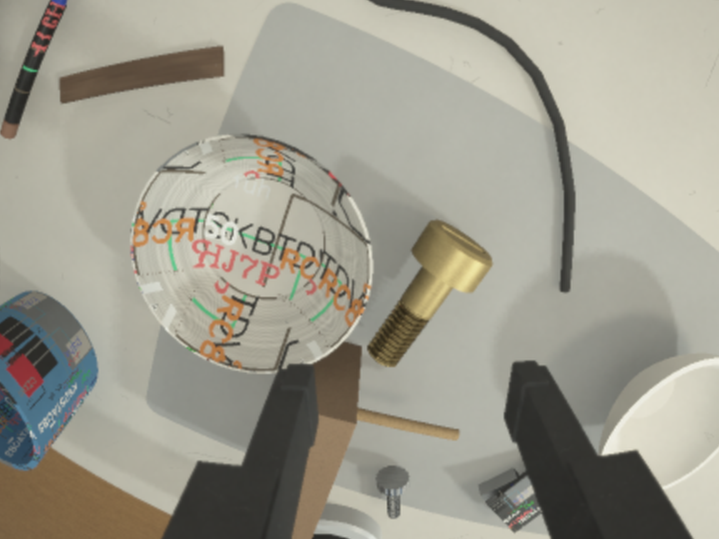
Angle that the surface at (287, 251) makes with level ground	0°
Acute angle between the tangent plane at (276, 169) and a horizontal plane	52°
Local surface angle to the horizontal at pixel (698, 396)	47°
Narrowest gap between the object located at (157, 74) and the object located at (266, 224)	45 millimeters
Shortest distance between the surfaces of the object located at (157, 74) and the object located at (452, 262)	128 millimeters
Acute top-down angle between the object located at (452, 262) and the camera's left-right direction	60°
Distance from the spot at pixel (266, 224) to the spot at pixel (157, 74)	101 millimeters
